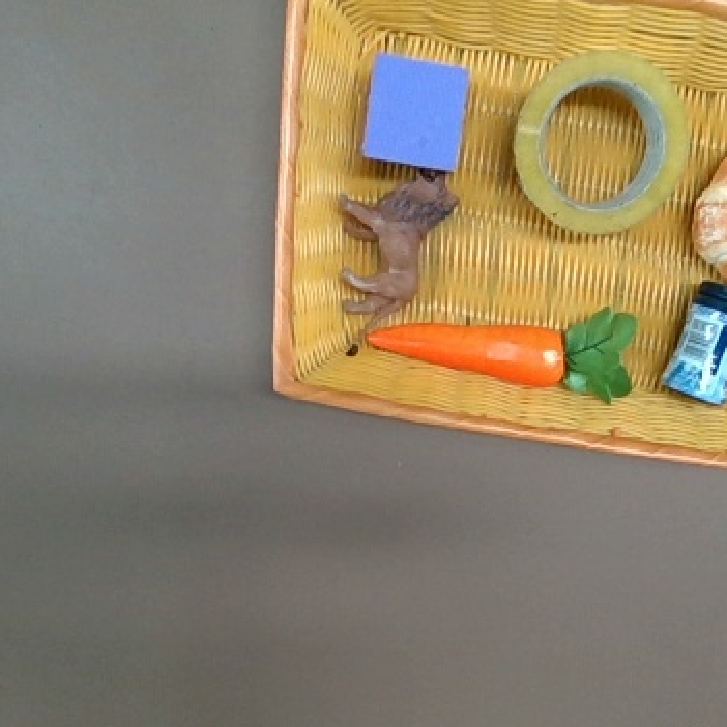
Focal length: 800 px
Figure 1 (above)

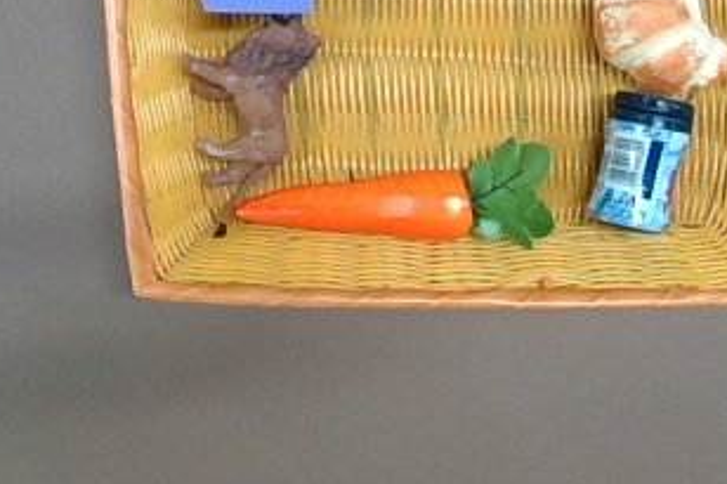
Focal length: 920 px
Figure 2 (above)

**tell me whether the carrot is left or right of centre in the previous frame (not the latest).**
Right

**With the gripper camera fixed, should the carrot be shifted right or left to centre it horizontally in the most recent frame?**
Left

